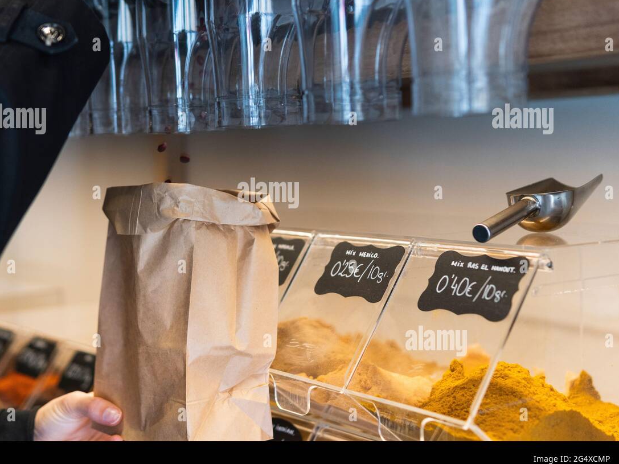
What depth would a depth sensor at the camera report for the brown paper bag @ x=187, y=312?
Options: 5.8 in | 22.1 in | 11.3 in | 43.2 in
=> 43.2 in
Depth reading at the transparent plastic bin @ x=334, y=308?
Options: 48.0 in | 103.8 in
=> 48.0 in
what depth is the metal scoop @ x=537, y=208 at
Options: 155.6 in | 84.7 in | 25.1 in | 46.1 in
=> 46.1 in
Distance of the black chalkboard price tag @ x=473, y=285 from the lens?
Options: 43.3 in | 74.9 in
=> 43.3 in
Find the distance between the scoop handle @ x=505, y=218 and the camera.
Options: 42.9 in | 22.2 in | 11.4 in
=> 42.9 in
